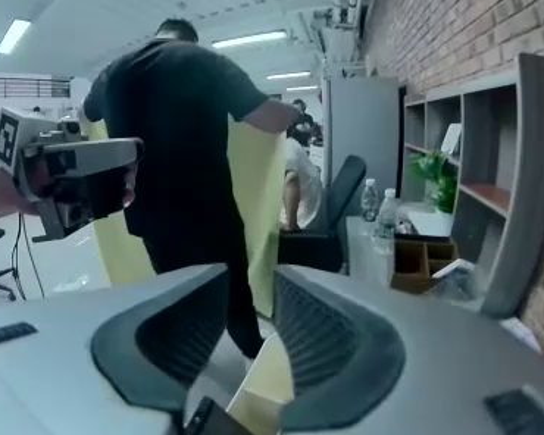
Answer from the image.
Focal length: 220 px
**Between the point at (375, 206) and the point at (397, 34), which is at greater depth?**
The point at (397, 34).

**I'd like the distance from the camera to the point at (241, 80).**
530 mm.

**Which of the point at (141, 33) and the point at (108, 165) is at the front, depth-wise?**
The point at (108, 165).

**From the camera's point of view, which is nearer: the point at (171, 2) or the point at (421, 263)?**
The point at (421, 263).

**What is the distance between the point at (397, 34) and the point at (375, 206), measured point to point?**
1418 mm.

